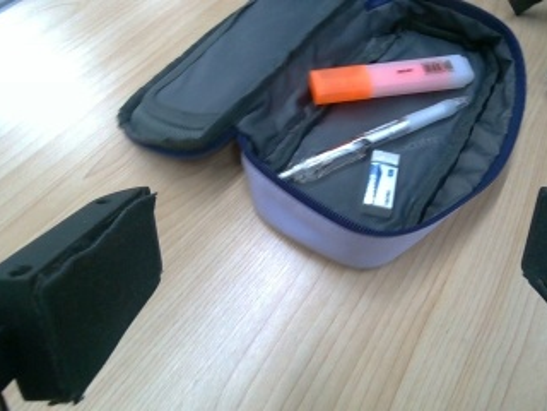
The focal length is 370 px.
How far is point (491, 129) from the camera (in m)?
0.248
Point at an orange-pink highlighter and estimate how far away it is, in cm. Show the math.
Position in the image: (349, 83)
Edge pixels: (389, 61), (393, 95)
Size in pixels = √((393 - 389)² + (95 - 61)²) = 34 px
Real size ≈ 2.5 cm
Distance from the camera = focal length × real size / size in pixels = 370 × 2.5 / 34 = 27.2 cm
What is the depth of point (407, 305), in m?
0.207
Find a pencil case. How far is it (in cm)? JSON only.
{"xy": [228, 95], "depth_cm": 23.9}
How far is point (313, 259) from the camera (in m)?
0.220
